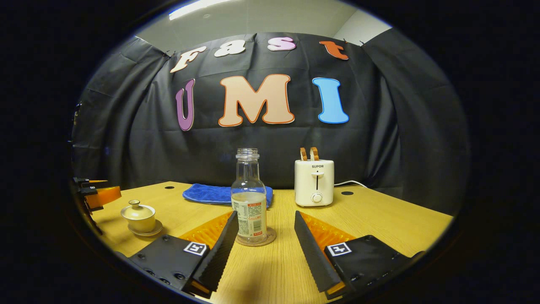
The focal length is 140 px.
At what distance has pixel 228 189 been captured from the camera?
1.806ft

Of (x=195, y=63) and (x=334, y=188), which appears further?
(x=195, y=63)

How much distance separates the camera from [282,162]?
626 mm

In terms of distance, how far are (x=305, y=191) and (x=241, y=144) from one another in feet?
1.309

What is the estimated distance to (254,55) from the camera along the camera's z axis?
0.622 metres

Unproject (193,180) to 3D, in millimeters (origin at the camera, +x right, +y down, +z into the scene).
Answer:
(-454, 168, 705)

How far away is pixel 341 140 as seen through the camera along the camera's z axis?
0.580m

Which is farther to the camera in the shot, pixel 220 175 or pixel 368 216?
pixel 220 175

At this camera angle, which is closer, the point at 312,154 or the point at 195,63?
the point at 312,154

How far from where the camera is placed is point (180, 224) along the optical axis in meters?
0.249

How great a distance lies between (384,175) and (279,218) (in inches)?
24.61

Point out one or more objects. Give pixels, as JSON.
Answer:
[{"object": "wooden table", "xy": [379, 220]}]

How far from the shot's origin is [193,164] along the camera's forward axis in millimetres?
690

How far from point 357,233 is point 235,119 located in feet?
2.266

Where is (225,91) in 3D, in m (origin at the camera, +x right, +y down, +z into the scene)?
(-0.240, -0.400, 0.641)

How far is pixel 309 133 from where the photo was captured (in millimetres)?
600

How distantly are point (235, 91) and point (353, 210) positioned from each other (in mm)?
780

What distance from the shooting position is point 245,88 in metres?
0.623
